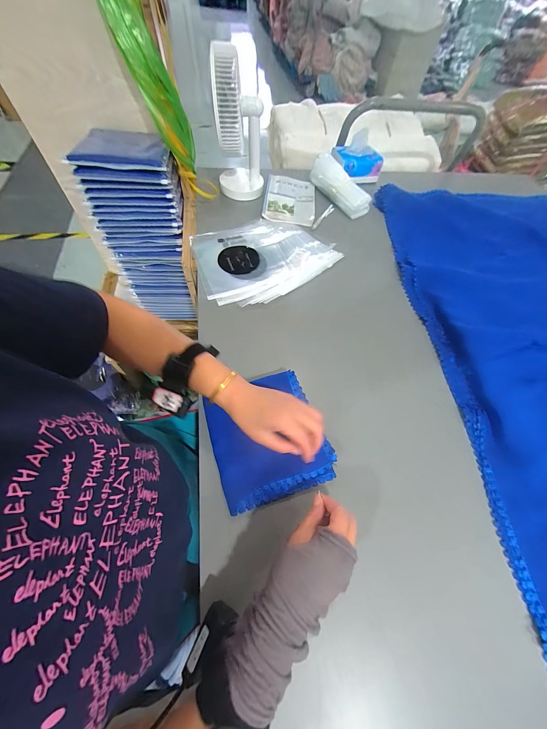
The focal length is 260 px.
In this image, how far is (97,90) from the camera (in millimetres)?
574

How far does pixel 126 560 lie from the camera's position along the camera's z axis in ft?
0.74

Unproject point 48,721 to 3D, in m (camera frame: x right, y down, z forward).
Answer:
(-0.126, 0.201, 0.139)

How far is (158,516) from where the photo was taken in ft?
0.90

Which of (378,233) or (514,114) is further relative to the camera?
(514,114)

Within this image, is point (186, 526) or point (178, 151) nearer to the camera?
point (186, 526)

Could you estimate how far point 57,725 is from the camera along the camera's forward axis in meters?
0.14

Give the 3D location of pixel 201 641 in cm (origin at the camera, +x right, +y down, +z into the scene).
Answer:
(-7.8, 30.5, 27.3)

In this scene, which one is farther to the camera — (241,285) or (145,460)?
(241,285)

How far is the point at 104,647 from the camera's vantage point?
177 mm

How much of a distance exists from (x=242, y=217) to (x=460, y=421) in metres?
0.74

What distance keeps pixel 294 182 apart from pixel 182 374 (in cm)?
73.0

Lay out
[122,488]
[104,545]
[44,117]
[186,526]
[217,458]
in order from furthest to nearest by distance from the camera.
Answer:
[44,117] → [217,458] → [186,526] → [122,488] → [104,545]

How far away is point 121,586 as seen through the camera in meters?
0.21

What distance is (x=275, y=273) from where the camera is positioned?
610 millimetres

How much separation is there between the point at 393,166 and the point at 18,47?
1066 millimetres

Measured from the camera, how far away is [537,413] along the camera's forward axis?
45.1 centimetres

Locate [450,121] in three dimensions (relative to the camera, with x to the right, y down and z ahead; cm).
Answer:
(85.8, -116.8, 132.8)

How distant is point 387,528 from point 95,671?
1.384 ft

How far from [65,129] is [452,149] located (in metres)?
1.59

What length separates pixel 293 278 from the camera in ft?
1.98

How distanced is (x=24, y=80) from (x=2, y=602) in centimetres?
84.0

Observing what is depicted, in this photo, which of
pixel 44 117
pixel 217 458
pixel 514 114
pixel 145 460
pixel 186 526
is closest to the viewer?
pixel 145 460
